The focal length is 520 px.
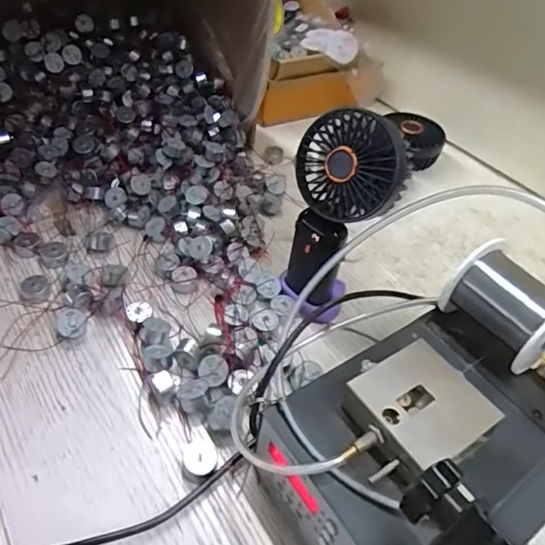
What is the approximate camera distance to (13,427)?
0.371 m

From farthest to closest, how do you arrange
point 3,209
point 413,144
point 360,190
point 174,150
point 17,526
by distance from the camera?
point 413,144 → point 174,150 → point 3,209 → point 360,190 → point 17,526

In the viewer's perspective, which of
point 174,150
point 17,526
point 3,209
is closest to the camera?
point 17,526

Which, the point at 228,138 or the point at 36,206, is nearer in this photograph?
the point at 36,206

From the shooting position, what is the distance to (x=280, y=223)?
55.9cm

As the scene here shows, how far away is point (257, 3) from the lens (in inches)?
20.15

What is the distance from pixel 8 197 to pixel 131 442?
0.898 ft

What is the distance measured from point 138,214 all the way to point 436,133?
1.289 feet

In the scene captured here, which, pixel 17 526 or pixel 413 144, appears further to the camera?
pixel 413 144

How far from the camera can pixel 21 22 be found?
0.523 m

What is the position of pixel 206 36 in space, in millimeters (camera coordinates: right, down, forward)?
(-80, -288, 596)

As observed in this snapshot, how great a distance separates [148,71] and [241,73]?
12.5 centimetres

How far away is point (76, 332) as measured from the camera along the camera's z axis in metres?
0.419

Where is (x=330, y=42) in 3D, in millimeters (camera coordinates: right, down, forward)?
(78, -308, 664)

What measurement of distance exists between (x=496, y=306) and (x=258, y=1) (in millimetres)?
380

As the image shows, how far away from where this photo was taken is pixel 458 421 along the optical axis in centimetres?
31.2

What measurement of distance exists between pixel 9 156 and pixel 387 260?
407mm

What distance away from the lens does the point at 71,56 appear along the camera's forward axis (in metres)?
0.563

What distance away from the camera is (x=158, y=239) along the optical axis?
0.505 metres

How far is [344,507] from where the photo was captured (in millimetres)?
316

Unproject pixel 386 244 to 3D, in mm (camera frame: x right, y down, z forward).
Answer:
(121, -32, 559)

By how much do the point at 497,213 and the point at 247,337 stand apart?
0.355m

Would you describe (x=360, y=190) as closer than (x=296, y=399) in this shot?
No
